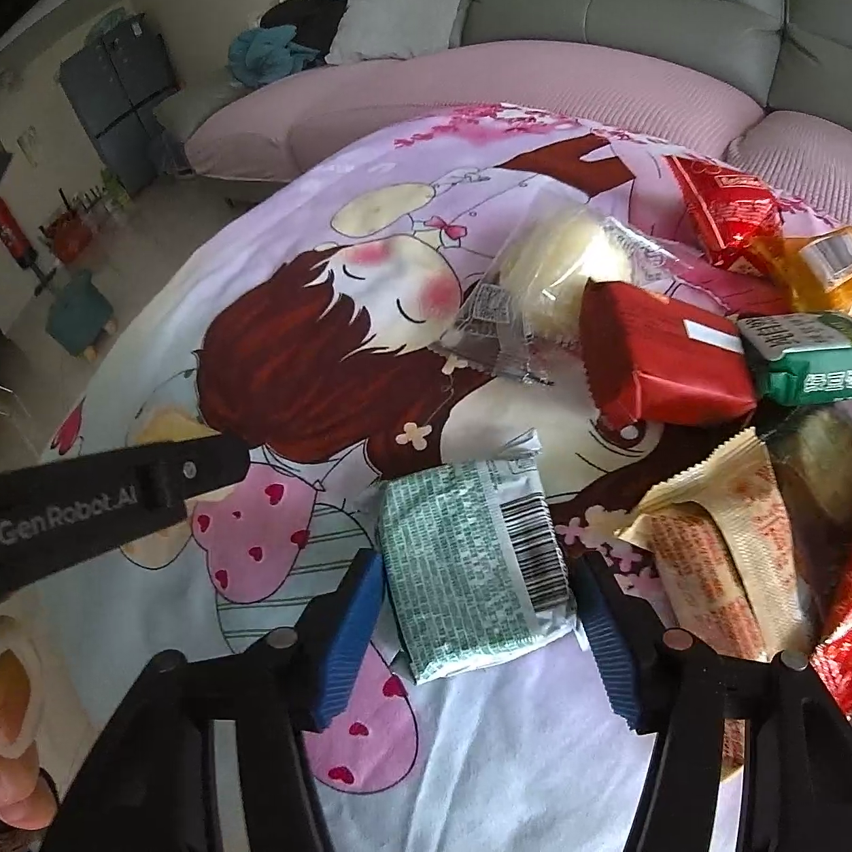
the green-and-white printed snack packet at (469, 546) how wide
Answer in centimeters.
4.9
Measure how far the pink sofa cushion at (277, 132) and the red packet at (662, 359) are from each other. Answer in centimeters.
95.9
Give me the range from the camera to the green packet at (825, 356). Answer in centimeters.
10.8
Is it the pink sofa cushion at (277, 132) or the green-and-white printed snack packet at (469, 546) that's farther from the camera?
pink sofa cushion
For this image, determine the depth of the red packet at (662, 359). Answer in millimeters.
119
